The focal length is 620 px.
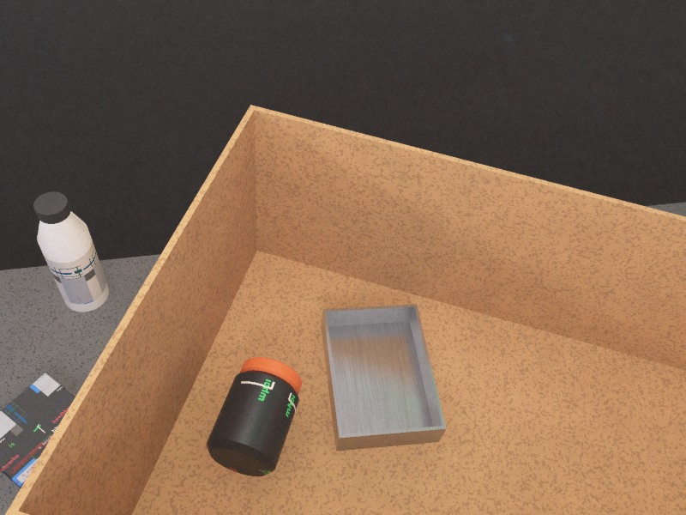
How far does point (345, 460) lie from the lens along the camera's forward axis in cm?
61.9

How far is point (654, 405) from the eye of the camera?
0.69 metres

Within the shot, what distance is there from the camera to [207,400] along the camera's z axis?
25.37 inches

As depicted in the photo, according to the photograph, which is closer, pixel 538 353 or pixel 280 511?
pixel 280 511

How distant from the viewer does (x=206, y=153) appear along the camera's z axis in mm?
975

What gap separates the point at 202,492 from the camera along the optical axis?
58.8 cm

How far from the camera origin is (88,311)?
0.70 m

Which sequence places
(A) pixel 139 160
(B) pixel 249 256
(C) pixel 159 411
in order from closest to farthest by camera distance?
(C) pixel 159 411 → (B) pixel 249 256 → (A) pixel 139 160

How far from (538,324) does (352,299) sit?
0.720 feet

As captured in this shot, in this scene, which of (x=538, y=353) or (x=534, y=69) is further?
(x=534, y=69)

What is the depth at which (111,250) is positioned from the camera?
110.6cm

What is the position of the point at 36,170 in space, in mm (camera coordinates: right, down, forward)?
(-458, -130, 934)

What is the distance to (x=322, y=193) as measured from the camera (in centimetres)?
66.3

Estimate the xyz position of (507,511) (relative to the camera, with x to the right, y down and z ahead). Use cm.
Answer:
(15.9, 24.6, 60.3)

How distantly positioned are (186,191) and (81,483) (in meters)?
0.65

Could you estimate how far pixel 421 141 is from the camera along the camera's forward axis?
1051mm

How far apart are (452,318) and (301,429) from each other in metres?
0.22

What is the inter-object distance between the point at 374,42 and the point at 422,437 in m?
0.55

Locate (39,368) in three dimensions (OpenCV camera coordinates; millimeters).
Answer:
(-317, 116, 651)

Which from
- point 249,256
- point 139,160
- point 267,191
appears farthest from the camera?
point 139,160

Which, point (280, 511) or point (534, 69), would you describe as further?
point (534, 69)

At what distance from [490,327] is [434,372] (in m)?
0.10

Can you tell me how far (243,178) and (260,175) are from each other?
0.04 meters
